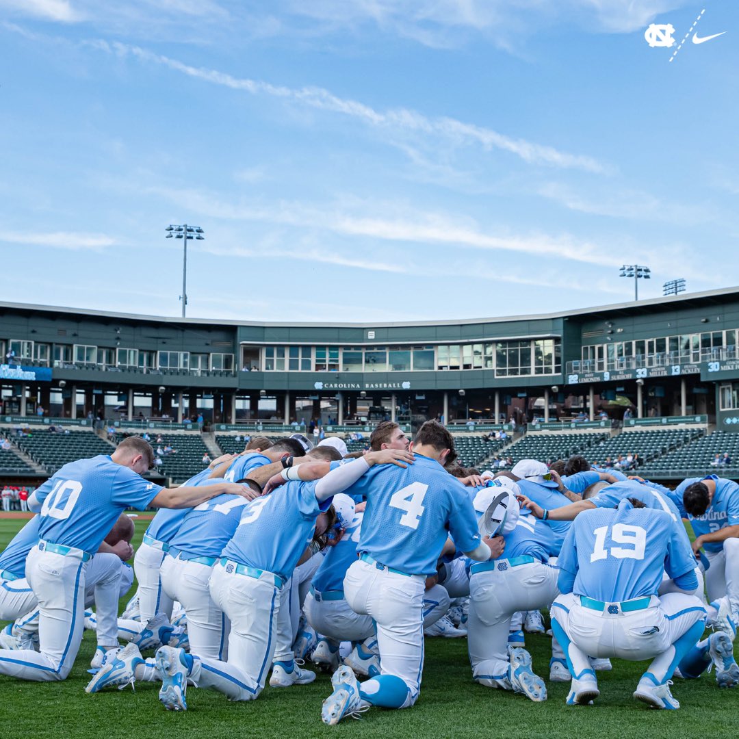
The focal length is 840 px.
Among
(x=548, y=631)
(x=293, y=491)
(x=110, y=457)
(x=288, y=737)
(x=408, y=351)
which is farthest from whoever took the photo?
(x=408, y=351)

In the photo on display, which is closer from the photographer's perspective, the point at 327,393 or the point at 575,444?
the point at 575,444

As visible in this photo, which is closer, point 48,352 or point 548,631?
point 548,631

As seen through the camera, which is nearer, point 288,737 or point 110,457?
point 288,737

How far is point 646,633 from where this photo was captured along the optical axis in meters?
5.83

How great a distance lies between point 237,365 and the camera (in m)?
57.8

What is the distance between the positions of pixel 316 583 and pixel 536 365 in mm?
48251

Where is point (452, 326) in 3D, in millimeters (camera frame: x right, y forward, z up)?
(5548, 56375, 2854)

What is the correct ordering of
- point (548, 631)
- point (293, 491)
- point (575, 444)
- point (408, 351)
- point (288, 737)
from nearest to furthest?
point (288, 737) < point (293, 491) < point (548, 631) < point (575, 444) < point (408, 351)

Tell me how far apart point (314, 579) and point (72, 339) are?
5186 centimetres

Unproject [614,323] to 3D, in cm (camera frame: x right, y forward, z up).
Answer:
(1513, 5225, 281)

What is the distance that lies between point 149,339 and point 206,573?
2072 inches

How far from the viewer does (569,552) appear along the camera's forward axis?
21.2 feet

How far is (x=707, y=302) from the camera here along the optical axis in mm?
48031

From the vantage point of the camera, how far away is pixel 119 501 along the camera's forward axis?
6844mm

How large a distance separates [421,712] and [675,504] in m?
4.51

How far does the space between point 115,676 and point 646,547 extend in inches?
159

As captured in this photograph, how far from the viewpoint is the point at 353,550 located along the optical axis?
700cm

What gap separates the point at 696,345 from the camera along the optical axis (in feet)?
159

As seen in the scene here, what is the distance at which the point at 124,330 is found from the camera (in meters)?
56.8

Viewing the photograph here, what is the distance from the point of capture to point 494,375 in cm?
5516

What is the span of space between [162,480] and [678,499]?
1560 inches

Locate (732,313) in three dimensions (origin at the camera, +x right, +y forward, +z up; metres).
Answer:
(20.26, 47.16, 3.11)
